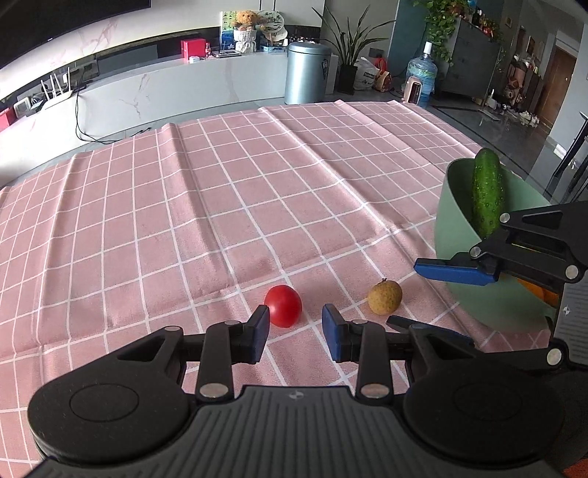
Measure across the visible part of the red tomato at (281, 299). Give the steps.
True size ≈ 3.0 cm
Edges: (277, 285), (290, 326)
Size in the image = sqrt((290 - 277)^2 + (326 - 285)^2) = 43 px
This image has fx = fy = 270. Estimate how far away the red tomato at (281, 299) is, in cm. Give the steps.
Distance = focal length * true size / size in the image = 270 * 3.0 / 43 = 18.8 cm
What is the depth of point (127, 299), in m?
0.190
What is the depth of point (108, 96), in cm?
103.8
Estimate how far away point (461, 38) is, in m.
1.699
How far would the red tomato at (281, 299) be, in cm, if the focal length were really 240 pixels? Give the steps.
Distance = focal length * true size / size in the image = 240 * 3.0 / 43 = 16.7 cm
